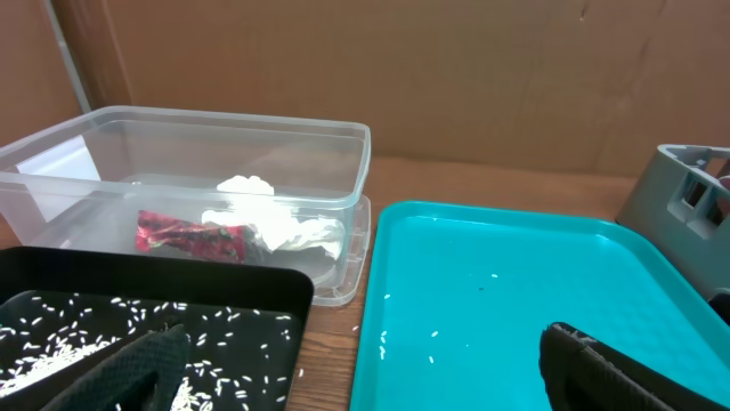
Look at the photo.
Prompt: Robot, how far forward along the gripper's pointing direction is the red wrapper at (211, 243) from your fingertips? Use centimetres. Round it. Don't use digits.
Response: Twenty centimetres.

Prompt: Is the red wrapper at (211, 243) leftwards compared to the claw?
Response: Yes.

